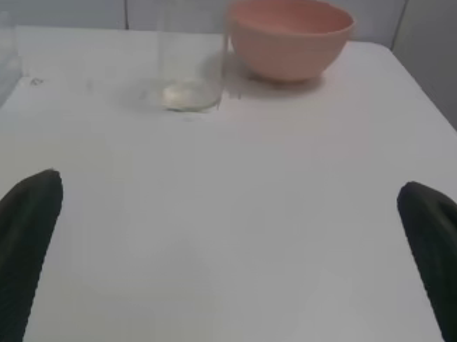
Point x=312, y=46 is 6.2 centimetres above the tabletop.
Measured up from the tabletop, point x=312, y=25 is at 4.7 centimetres.
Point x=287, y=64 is 3.9 centimetres above the tabletop.
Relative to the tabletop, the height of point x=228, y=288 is 0.0 centimetres.
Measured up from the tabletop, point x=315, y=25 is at 4.7 centimetres.
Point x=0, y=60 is 3.5 centimetres above the tabletop.
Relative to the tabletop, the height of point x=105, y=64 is 0.0 centimetres.
